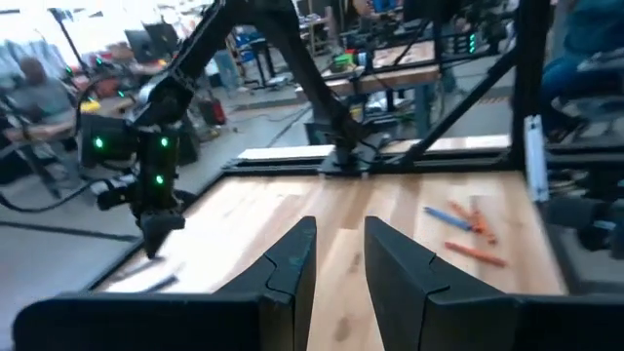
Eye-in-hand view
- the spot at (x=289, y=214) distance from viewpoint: 66 cm.
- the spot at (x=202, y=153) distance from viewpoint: 401 cm.
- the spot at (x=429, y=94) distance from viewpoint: 171 cm.
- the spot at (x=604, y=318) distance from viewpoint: 3 cm.
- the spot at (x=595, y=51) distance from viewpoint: 165 cm.
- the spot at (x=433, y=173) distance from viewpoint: 69 cm.
